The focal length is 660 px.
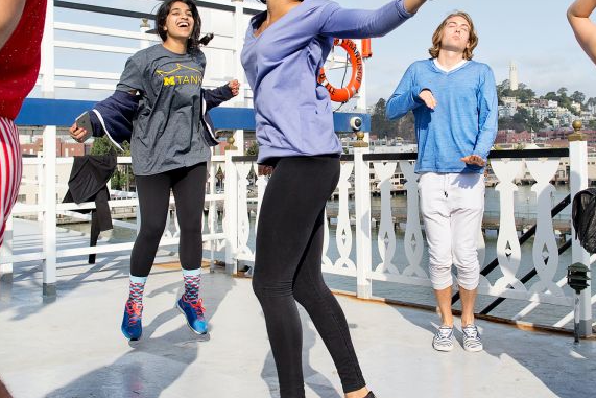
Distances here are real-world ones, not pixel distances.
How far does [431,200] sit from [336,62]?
3252 mm

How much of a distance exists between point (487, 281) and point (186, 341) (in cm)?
199

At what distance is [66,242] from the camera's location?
697 cm

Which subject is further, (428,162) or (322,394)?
(428,162)

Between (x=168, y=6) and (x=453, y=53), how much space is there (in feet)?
5.55

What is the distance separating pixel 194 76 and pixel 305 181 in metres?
1.88

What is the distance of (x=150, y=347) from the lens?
359cm

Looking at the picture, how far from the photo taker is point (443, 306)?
3.61 m

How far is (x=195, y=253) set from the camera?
3.89 m

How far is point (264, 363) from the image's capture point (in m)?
3.27

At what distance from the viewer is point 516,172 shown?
424 cm

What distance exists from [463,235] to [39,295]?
3154 millimetres

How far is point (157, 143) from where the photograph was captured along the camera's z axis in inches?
147

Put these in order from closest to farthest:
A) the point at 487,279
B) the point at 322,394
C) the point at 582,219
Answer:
the point at 582,219 < the point at 322,394 < the point at 487,279

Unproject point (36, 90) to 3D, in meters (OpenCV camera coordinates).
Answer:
(-1.95, -0.82, 4.99)

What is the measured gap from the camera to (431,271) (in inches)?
147

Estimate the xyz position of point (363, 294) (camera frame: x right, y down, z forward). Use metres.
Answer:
(0.48, 0.68, 4.83)

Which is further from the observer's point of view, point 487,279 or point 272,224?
point 487,279

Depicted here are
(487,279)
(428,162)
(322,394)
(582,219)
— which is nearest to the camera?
(582,219)

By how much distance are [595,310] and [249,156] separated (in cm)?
1799

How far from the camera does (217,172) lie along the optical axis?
22.2ft

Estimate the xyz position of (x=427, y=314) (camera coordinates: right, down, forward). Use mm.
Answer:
(833, 736, 4288)

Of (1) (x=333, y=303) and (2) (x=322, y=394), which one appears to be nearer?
(1) (x=333, y=303)
